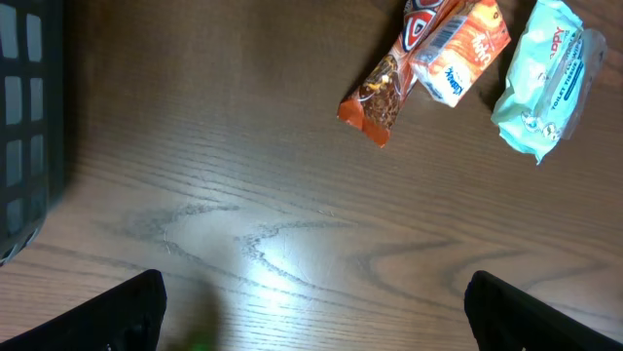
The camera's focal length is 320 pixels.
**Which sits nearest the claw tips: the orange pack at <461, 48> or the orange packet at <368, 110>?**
orange packet

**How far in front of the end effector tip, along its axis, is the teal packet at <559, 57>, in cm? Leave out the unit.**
20.0

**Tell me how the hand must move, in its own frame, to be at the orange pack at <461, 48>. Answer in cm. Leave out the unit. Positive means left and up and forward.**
(-11.0, 5.5, 18.1)

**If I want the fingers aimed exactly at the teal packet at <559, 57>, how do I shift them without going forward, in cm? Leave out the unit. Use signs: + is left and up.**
(-19.9, 4.7)

